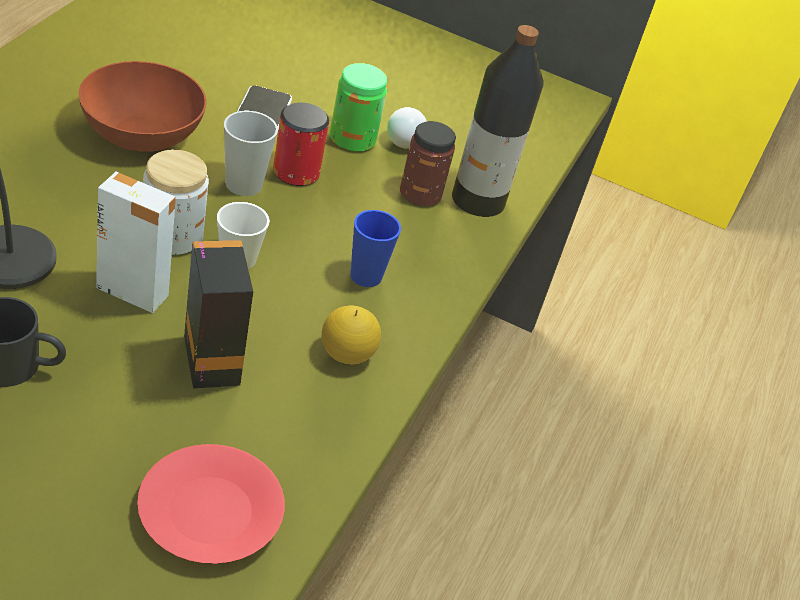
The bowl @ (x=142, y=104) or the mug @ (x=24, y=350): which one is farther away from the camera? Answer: Looks like the bowl.
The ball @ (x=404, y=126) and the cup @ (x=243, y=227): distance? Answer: 0.37 m
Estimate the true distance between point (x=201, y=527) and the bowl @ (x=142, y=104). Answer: Looks like 0.81 m.
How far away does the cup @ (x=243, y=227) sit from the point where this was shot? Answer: Roughly 1.70 m from the viewpoint.
